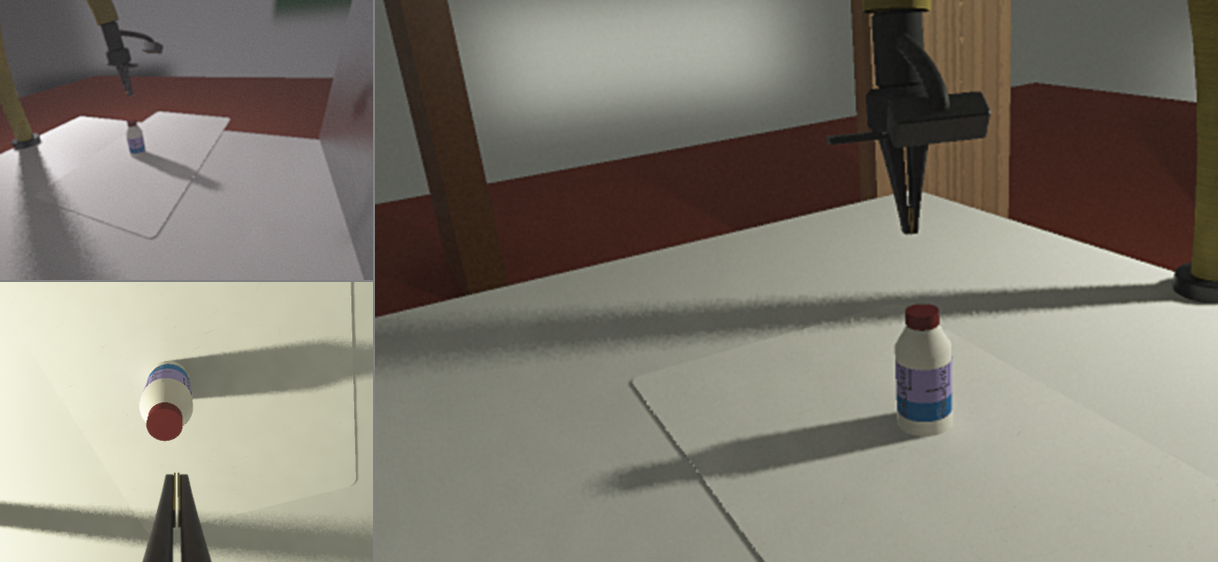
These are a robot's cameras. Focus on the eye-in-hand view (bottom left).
> The point at x=163, y=286 is less than 10 cm from camera, true?
no
> Give me the depth of the point at x=363, y=526. (Unit: centimetres) Just the number.
43.2
> Say the depth of the point at x=210, y=331. (Unit: centimetres) Just the number.
27.4
> Determine whether the bottle @ x=166, y=400 or the point at x=371, y=412 is closer to the camera.
bottle @ x=166, y=400
